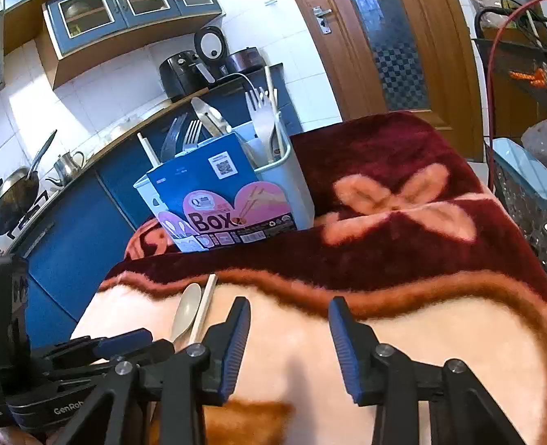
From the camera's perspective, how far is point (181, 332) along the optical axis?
0.20 m

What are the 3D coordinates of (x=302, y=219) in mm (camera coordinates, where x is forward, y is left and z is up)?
(260, -30, 3)

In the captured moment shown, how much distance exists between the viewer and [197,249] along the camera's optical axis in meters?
0.31

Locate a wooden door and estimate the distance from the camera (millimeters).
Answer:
[381, 33], 947 millimeters

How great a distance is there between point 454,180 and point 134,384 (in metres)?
0.31

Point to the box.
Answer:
[287,184]

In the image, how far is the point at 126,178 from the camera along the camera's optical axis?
2.417 ft

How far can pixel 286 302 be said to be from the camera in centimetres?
18.7

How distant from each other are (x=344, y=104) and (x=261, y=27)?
29.16 inches

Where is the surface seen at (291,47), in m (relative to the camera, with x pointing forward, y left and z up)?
(1.255, -0.094, 1.068)

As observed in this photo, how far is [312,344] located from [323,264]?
0.232 feet

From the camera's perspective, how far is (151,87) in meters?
1.23

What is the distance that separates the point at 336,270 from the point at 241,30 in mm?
1723

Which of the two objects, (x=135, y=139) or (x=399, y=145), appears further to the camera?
(x=135, y=139)

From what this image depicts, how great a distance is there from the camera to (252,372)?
150 millimetres

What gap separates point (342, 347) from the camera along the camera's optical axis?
0.09m

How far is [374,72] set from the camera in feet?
3.67

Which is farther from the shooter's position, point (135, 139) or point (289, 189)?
point (135, 139)

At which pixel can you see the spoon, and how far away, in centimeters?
[186,313], 21.4 centimeters

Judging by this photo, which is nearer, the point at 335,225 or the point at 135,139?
the point at 335,225
